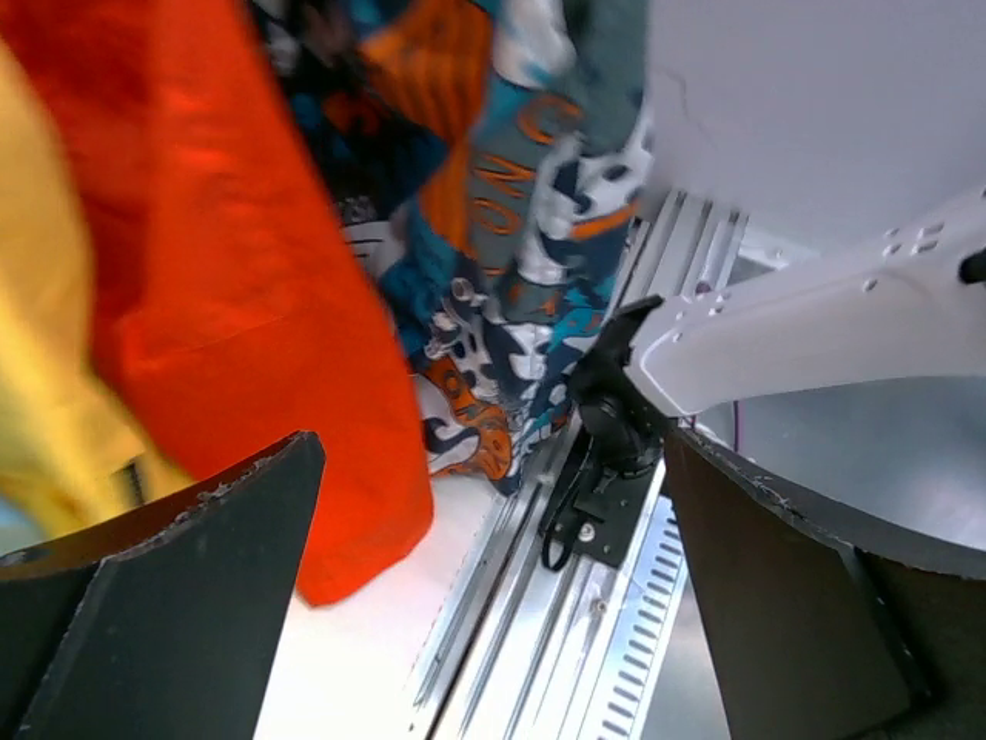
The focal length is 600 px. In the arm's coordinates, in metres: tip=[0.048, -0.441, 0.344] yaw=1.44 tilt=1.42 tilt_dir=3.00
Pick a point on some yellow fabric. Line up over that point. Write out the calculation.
Yellow fabric: pixel (70, 440)
Where the gripper would land: (470, 629)
Offset right in the image ≈ -0.165 m
Offset up in the image ≈ 0.039 m
Image right, in the arm's axes = (cos(yaw), sin(yaw)) = (cos(1.44), sin(1.44)) = (0.130, 0.991)
Image up, in the arm's axes = (-sin(yaw), cos(yaw)) = (-0.991, 0.130)
Move = offset right × image right + offset up × image up = -0.165 × (0.130, 0.991) + 0.039 × (-0.991, 0.130) = (-0.060, -0.158) m
Goal = tip + move = (0.048, -0.441) + (-0.060, -0.158) = (-0.012, -0.599) m
Length of the move = √((-0.060)² + (-0.158)²) = 0.169 m
Lined up before the move (within 0.02 m)? 0.169 ≥ 0.02, so no
